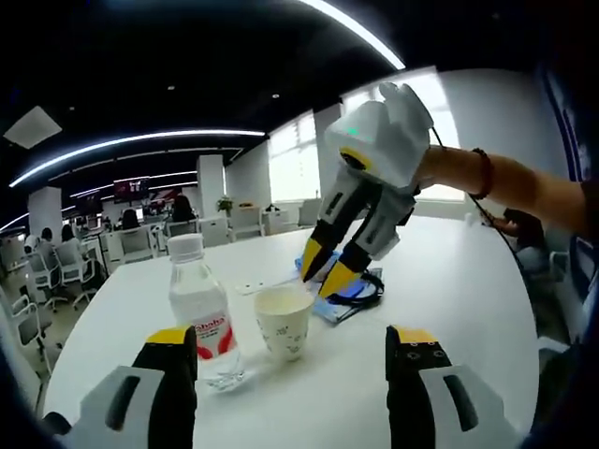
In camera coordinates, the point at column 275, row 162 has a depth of 5185 mm.
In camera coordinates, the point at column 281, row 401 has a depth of 156 mm.
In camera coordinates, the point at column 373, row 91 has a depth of 2341 mm.
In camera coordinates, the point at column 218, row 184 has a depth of 5402 mm.
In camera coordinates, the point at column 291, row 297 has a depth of 242 mm.
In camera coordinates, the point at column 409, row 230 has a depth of 1114 mm.
